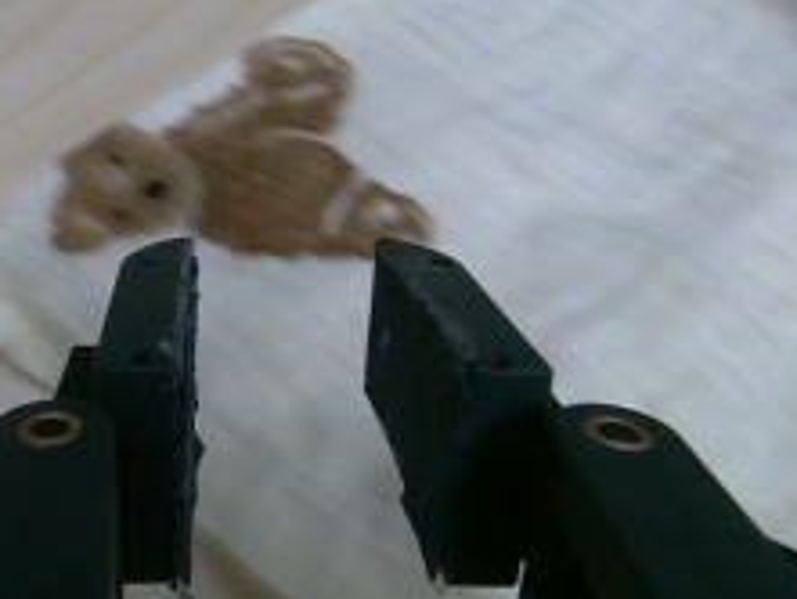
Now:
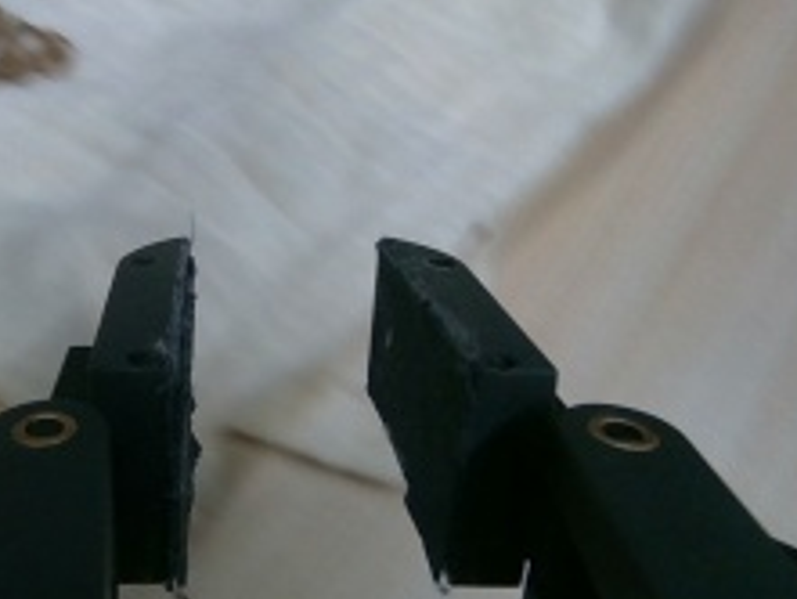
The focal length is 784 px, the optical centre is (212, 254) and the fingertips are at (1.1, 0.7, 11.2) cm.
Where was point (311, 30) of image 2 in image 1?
[718, 241]
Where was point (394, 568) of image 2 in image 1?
out of view
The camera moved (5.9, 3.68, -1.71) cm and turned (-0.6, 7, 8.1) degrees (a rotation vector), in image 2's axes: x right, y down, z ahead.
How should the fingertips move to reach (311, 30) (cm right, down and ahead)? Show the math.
In image 1: (718, 241)
Lens distortion: small
Corrected for the turn = (718, 241) rotated by (0.6, -7, -8.1) degrees = (585, 174)
Disparity in x = 585 - 311 = 274 px
Pixels from centre = 585 - 212 = 373 px
Depth = (focal length × move right - pixels from centre × move ahead) / disparity = (784 × 5.9 - 373 × (-1.71)) / 274 = (4625.6 - (-637.83)) / 274 = 5263.43 / 274 = 19.2 cm
Right of the camera = (x - centre x) × depth / focal length = (311 - 212) × 19.2 / 784 = 2.4 cm
Down from the camera = (y - centre y) × depth / focal length = (30 - 254) × 19.2 / 784 = -5.5 cm
Offset = (right, down, depth) - fingertips = (2.4, -5.5, 19.2) - (1.1, 0.7, 11.2) = (1.3, -6.2, 8.0) cm
Between the fingers? no
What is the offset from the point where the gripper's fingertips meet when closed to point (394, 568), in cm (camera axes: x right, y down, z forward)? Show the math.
In image 1: out of view, so can't triangulate
Estimated depth ≈ 13.7 cm
Right of the camera = (x - centre x) × depth / focal length = (394 - 212) × 13.7 / 784 = 3.2 cm
Down from the camera = (y - centre y) × depth / focal length = (568 - 254) × 13.7 / 784 = 5.5 cm
Offset = (right, down, depth) - fingertips = (3.2, 5.5, 13.7) - (1.1, 0.7, 11.2) = (2.1, 4.8, 2.5) cm
Between the fingers? no
